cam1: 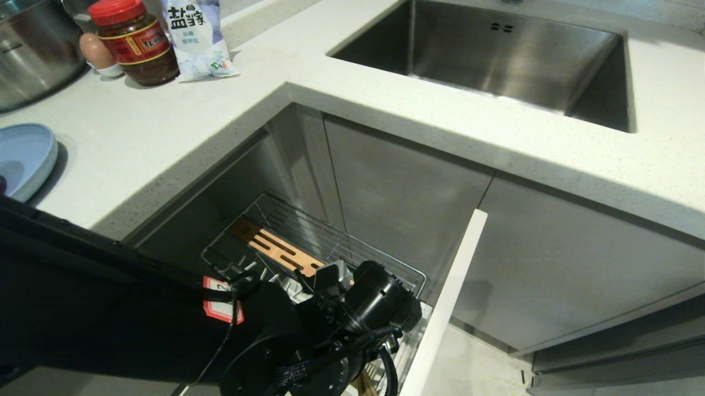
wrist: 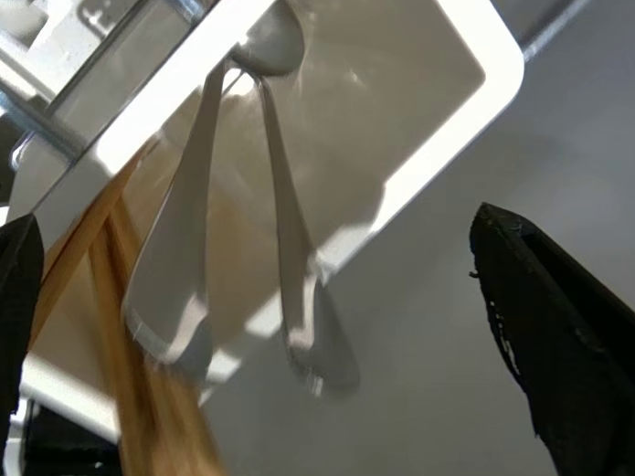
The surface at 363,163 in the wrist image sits 18.2 cm from the camera.
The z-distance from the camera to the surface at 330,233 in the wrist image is 18.4 cm.
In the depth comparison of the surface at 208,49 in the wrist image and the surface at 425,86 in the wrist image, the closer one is the surface at 208,49 in the wrist image.
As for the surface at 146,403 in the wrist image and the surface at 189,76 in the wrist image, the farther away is the surface at 146,403 in the wrist image.
